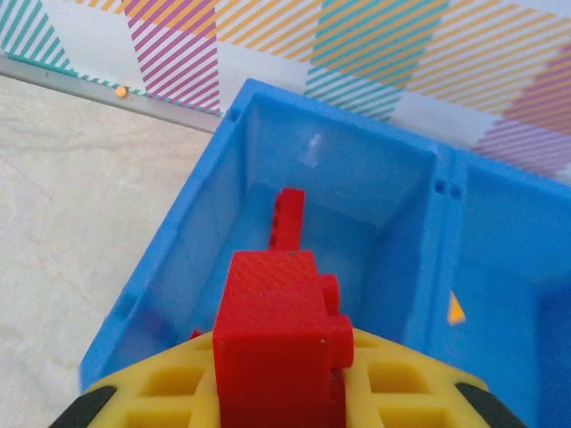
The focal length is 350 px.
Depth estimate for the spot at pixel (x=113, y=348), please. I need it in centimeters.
Estimated at 16.1 centimeters.
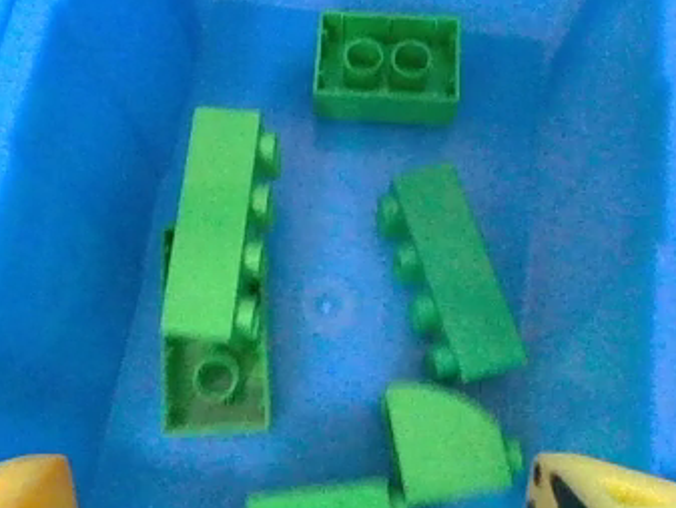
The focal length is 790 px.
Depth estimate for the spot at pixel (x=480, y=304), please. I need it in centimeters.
Estimated at 22.9 centimeters.
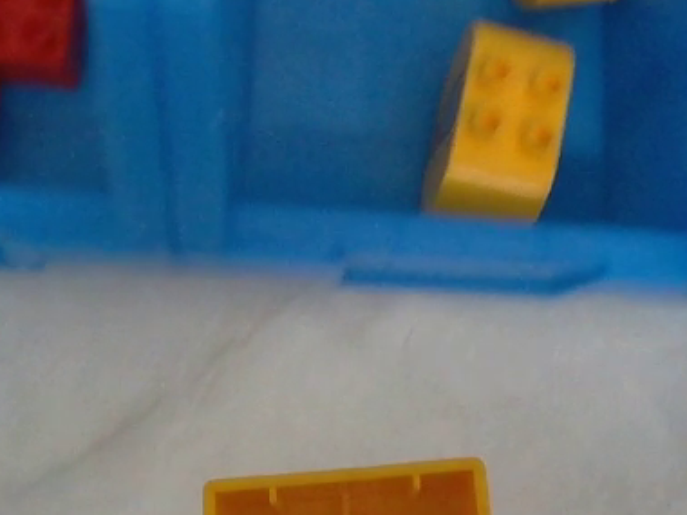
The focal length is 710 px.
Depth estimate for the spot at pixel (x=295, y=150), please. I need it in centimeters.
Estimated at 24.0 centimeters.
